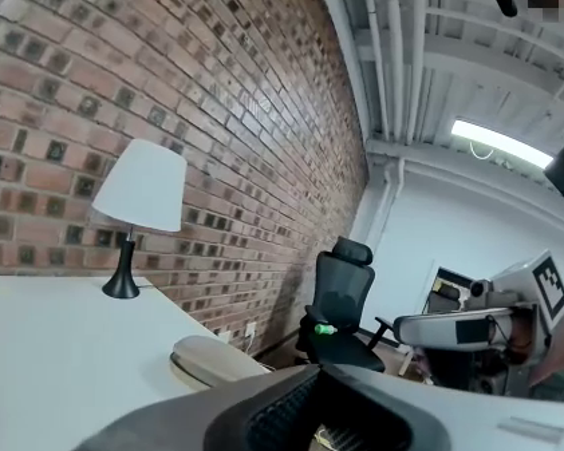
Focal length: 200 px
### Point (144,130) or point (393,185): which one is farther away from the camera?
point (393,185)

### Any office chair in view?
yes

